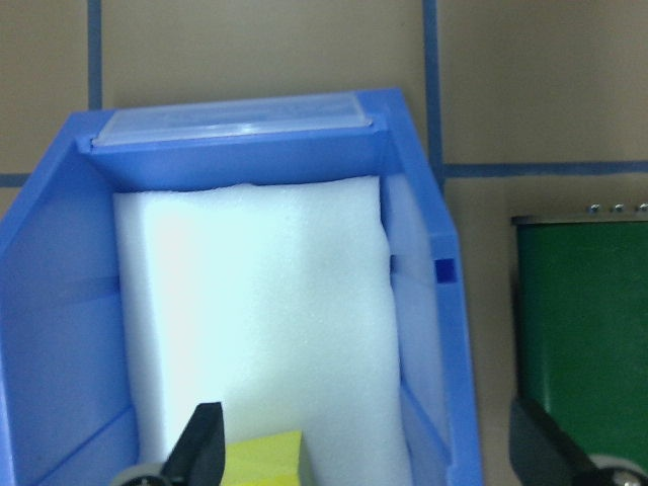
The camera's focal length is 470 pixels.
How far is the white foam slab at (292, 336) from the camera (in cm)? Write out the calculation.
Actual size: about 16.5 cm
Edges: (128, 351), (395, 328)
Apparent size = sqrt((395 - 128)^2 + (351 - 328)^2) = 268 px
Distance from the camera = focal length * actual size / apparent size = 470 * 16.5 / 268 = 28.9 cm
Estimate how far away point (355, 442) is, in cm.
28.7
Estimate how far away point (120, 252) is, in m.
0.290
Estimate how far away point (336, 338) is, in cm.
28.9
